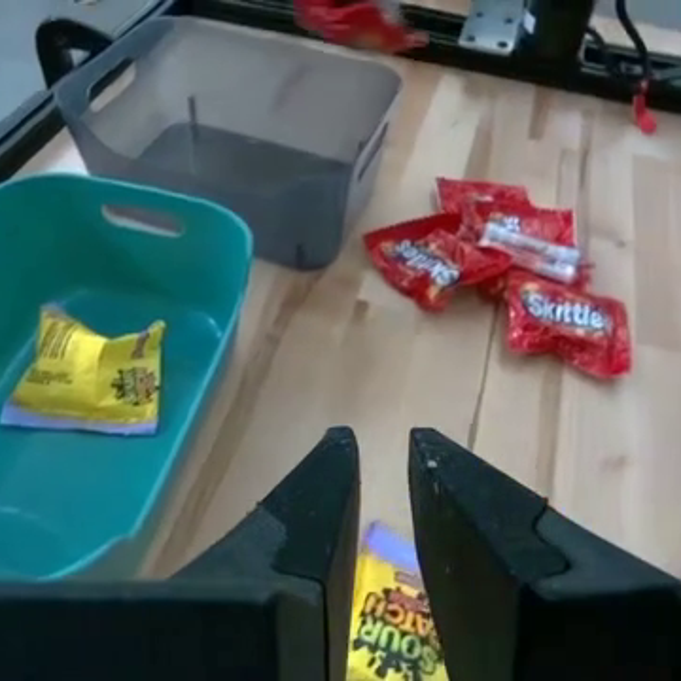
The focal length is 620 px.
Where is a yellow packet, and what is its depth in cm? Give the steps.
Location: (86, 388)
Endpoints: (31, 366), (159, 376)
Size in the image = √((159 - 31)² + (376 - 366)²) = 128 px
Actual size ≈ 6.4 cm
Depth = focal length × actual size / size in the image = 620 × 6.4 / 128 = 31.0 cm
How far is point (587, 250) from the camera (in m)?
0.430
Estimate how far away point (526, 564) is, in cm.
6.1
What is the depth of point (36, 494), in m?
0.293
